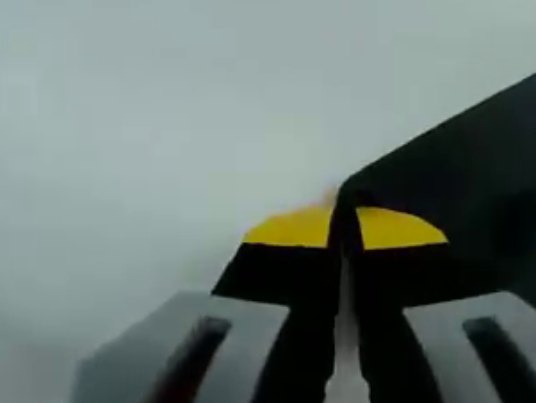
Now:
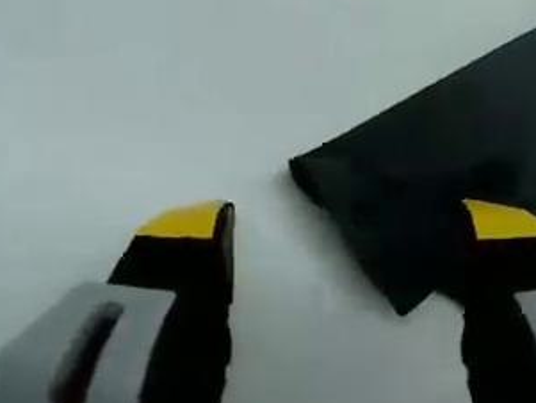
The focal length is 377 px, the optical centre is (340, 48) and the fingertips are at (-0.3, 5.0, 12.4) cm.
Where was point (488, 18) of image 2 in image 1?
out of view
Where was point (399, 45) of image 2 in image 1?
[448, 56]
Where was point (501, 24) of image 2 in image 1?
out of view
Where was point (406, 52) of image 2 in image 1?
[455, 65]
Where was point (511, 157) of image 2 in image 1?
out of view
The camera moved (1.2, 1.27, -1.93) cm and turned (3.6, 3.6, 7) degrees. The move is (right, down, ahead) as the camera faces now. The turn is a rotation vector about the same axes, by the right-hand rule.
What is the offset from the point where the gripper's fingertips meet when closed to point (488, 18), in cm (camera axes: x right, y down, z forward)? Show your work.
Match in image 1: out of view, so can't triangulate
Depth ≈ 27.5 cm
Right of the camera ≈ 11.5 cm
Down from the camera ≈ -2.3 cm
Offset = (right, down, depth) - fingertips = (11.5, -2.3, 27.5) - (-0.3, 5.0, 12.4) = (11.8, -7.3, 15.1) cm
Would closing now pinch that exact spot? no
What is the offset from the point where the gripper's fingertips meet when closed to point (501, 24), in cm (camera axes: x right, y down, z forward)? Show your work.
Match in image 1: out of view, so can't triangulate
Depth ≈ 27.8 cm
Right of the camera ≈ 12.7 cm
Down from the camera ≈ -1.9 cm
Offset = (right, down, depth) - fingertips = (12.7, -1.9, 27.8) - (-0.3, 5.0, 12.4) = (13.0, -6.9, 15.4) cm
Would closing now pinch that exact spot? no
